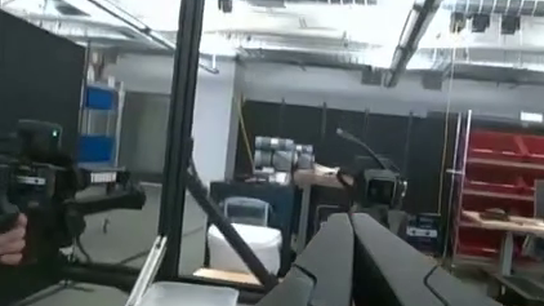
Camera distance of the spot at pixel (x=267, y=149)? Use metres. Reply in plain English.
The depth is 3.04 m.
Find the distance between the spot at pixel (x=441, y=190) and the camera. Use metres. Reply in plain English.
4.28 m.
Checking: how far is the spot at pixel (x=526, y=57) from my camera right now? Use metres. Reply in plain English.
Close to 4.26 m.
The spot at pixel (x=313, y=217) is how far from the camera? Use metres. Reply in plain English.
Somewhere near 2.98 m.
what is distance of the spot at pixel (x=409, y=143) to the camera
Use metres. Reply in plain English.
Somewhere near 4.51 m.
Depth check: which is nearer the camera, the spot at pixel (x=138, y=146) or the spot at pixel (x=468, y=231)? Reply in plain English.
the spot at pixel (x=468, y=231)
